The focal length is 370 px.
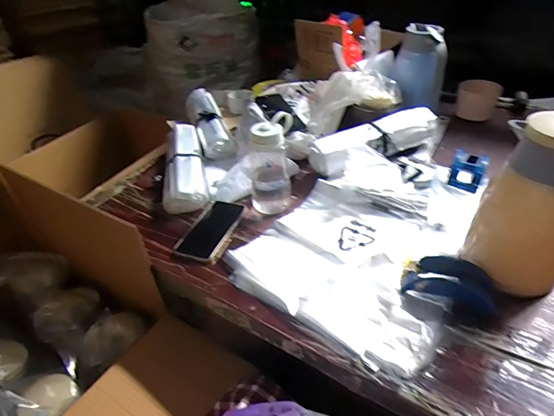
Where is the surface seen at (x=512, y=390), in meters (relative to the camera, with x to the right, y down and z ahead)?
(0.291, 0.225, 0.456)

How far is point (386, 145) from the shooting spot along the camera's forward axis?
83.7 centimetres

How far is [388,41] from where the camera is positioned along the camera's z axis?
44.25 inches

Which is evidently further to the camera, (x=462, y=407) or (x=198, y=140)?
(x=198, y=140)

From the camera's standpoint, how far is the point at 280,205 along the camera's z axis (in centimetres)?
76.0

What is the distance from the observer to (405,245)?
64.5 cm

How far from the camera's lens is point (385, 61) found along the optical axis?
42.68 inches

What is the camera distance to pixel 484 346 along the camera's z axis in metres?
0.501

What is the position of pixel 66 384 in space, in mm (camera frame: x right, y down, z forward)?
(-383, 319, 670)

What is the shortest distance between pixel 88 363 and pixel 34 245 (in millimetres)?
419

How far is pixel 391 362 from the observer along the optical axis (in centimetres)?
48.3

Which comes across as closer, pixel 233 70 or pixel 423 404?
pixel 423 404

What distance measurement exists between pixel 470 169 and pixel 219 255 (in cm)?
55.3

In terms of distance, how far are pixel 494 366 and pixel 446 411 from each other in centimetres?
9.6

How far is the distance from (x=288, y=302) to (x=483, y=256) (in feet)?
1.030

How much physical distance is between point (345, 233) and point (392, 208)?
0.353 feet

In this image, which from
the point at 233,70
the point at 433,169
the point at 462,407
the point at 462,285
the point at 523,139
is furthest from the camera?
the point at 233,70

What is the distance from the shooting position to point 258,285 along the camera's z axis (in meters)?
0.601

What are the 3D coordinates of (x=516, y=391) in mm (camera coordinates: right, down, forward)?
(295, 226, 455)

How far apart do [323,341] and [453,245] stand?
304 millimetres

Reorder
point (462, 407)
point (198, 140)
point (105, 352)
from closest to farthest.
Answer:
point (462, 407) → point (105, 352) → point (198, 140)

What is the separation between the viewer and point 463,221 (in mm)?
676
